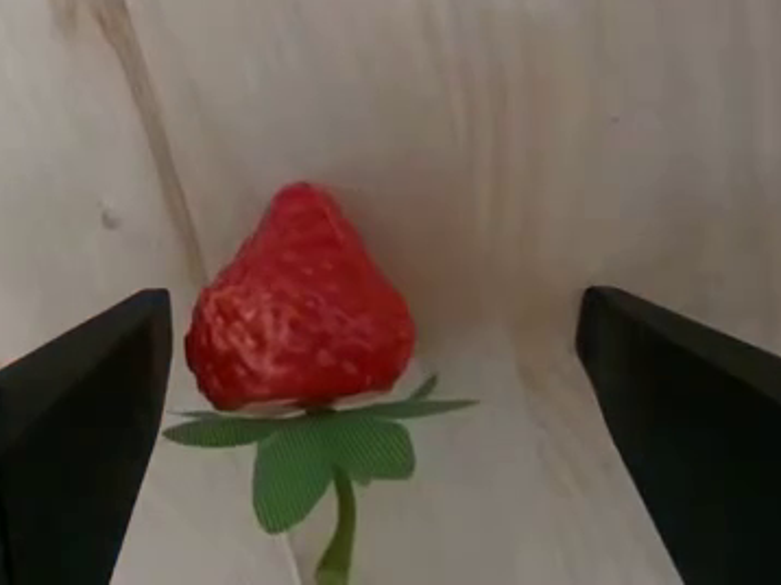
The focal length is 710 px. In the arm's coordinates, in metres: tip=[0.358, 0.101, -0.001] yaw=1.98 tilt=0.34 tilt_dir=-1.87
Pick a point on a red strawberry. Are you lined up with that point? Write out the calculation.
Red strawberry: pixel (302, 332)
Going straight down, the gripper lands at: (376, 315)
Gap right in the image ≈ -0.006 m
Gap up in the image ≈ 0.003 m
Image right, in the arm's axes = (cos(yaw), sin(yaw)) = (cos(1.98), sin(1.98)) = (-0.398, 0.917)
Image up, in the arm's axes = (-sin(yaw), cos(yaw)) = (-0.917, -0.398)
Move = gap right × image right + gap up × image up = -0.006 × (-0.398, 0.917) + 0.003 × (-0.917, -0.398) = (0.000, -0.007) m
Goal = tip + move = (0.358, 0.101) + (0.000, -0.007) = (0.358, 0.094) m
Distance to move = √(0.000² + (-0.007)²) = 0.007 m
Lined up (within 0.02 m)? 0.007 < 0.02, so yes
